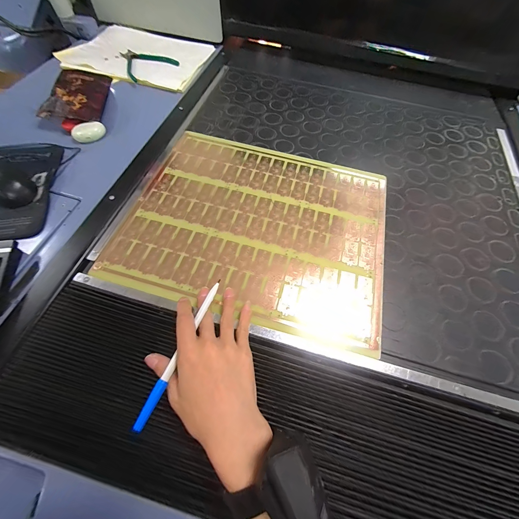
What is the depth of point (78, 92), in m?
0.527
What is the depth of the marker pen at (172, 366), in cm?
28.1
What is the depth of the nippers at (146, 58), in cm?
59.9
